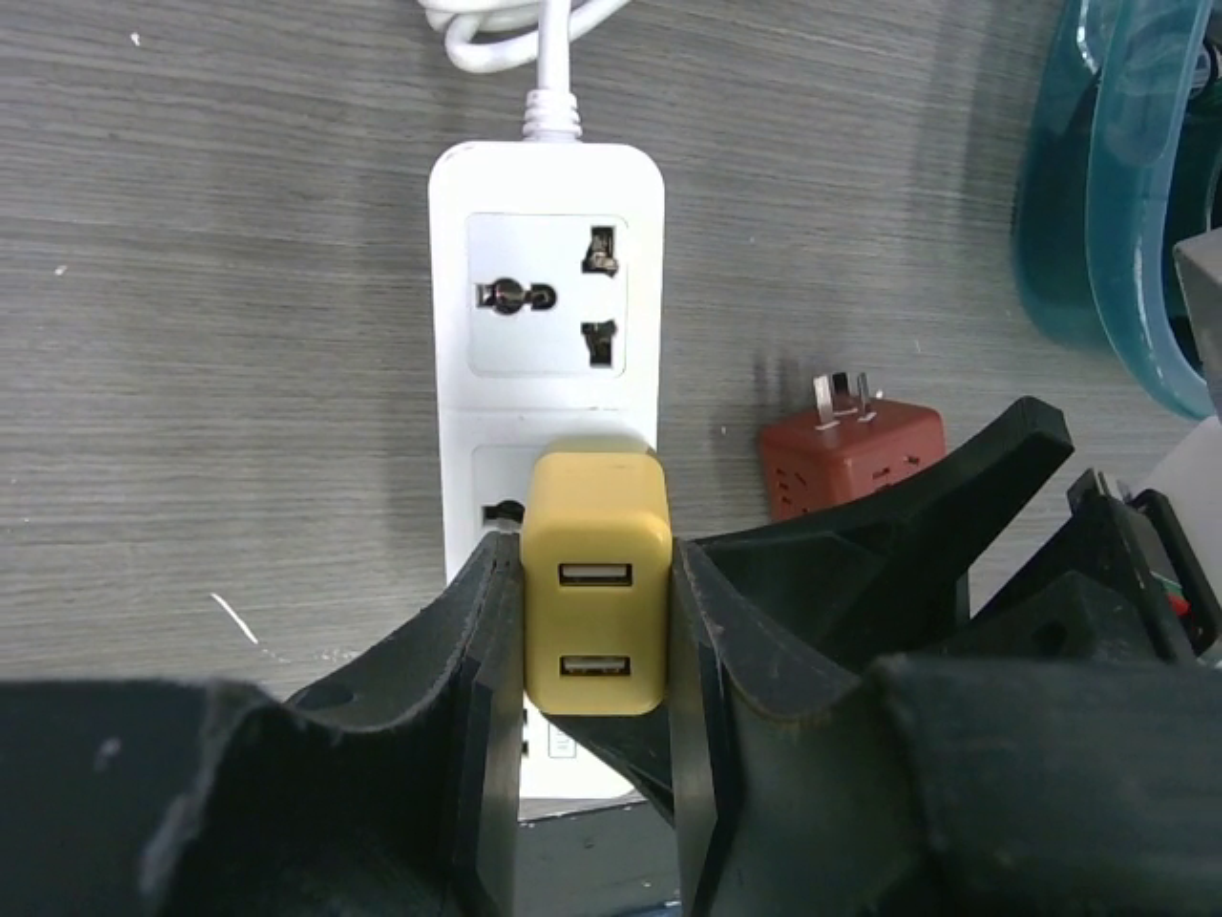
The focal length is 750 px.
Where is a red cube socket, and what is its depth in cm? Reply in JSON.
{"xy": [833, 453], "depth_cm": 27.6}
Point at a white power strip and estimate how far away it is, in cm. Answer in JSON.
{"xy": [545, 230], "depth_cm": 15.2}
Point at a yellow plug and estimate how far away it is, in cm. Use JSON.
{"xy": [596, 530], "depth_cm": 12.3}
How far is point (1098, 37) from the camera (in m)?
0.327
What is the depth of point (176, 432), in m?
0.247
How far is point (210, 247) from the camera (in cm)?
23.9
